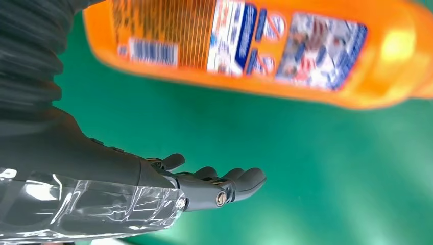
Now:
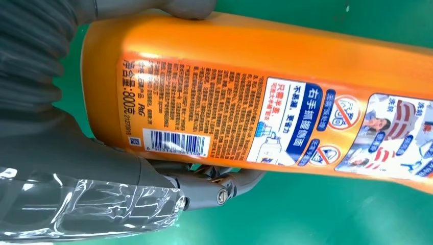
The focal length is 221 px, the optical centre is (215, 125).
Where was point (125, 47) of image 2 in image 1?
out of view
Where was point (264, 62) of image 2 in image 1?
out of view
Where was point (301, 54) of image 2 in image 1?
out of view
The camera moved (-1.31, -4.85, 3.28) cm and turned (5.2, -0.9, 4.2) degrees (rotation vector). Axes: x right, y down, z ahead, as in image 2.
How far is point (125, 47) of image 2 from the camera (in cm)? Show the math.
In image 1: out of view, so can't triangulate
Depth ≈ 9.6 cm
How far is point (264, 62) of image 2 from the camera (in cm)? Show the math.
In image 1: out of view, so can't triangulate
Depth ≈ 11.2 cm
